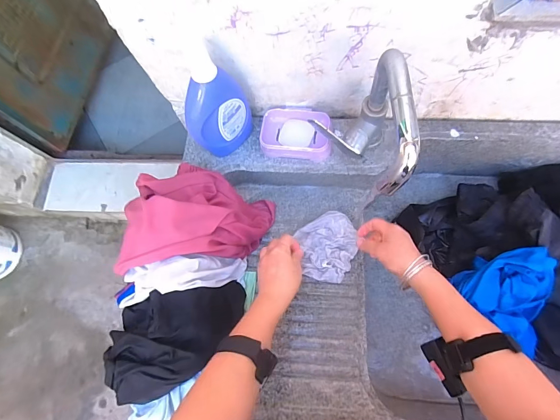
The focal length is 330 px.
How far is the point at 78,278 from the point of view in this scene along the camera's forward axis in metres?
1.479

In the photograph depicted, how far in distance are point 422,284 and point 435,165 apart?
36.5cm

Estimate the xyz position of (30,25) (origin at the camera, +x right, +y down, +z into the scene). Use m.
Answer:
(-0.852, -0.637, 1.239)

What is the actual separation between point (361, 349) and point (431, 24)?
48.0 centimetres

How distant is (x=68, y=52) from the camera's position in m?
1.406

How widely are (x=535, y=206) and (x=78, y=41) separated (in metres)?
1.671

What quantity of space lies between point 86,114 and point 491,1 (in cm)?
160.6

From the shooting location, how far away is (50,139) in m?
1.404

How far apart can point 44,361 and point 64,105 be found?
3.342 feet

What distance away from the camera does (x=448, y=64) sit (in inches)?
18.61

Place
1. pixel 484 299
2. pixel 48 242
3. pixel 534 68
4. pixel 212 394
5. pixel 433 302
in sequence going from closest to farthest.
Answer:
pixel 212 394
pixel 433 302
pixel 534 68
pixel 484 299
pixel 48 242

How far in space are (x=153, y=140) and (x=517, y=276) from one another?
1440mm

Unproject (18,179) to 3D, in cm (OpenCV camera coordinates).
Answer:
(-96.5, -11.4, 134.7)

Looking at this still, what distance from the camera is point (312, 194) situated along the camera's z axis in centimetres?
66.0

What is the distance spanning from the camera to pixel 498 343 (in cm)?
35.1

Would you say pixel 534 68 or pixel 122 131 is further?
pixel 122 131

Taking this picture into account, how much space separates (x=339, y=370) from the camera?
0.509 meters

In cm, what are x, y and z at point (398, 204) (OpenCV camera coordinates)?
(26.9, -1.1, 72.9)

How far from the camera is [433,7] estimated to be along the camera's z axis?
39.6 centimetres

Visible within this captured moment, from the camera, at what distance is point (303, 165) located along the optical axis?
60.3cm

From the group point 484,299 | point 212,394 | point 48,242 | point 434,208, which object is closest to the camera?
point 212,394

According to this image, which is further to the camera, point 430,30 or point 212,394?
point 430,30

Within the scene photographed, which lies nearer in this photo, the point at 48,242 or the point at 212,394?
the point at 212,394
